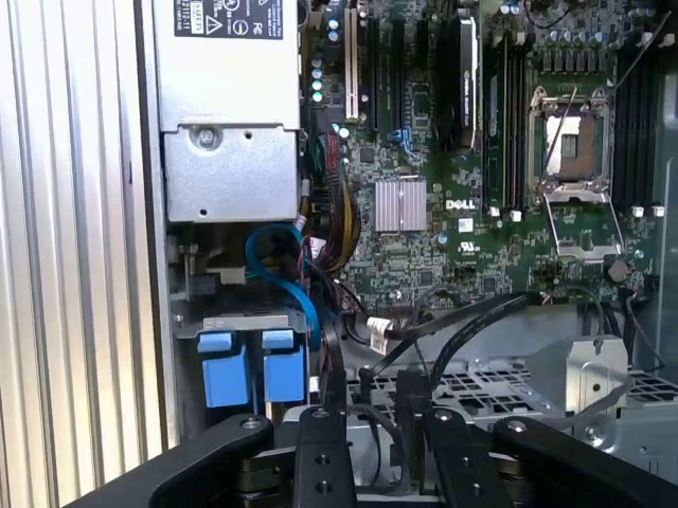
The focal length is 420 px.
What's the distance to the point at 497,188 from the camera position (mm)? About 343 mm
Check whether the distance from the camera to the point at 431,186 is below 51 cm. Yes
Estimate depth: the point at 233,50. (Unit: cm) About 19.5 cm
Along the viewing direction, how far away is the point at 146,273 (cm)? About 36.2 cm
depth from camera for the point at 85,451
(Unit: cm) About 37.1 cm
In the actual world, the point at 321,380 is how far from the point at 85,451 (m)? About 0.249 m
